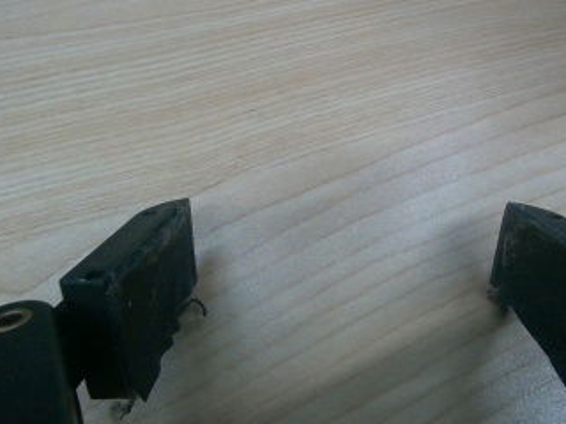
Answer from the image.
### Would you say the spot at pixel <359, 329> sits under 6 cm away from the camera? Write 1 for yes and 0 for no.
0

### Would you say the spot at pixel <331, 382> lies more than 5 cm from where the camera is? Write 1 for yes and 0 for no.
1

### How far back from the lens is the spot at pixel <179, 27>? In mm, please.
154 mm

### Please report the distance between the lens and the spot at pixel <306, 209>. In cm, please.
11.7 cm

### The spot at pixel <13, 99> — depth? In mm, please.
142 mm

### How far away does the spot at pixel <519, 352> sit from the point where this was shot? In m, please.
0.097 m

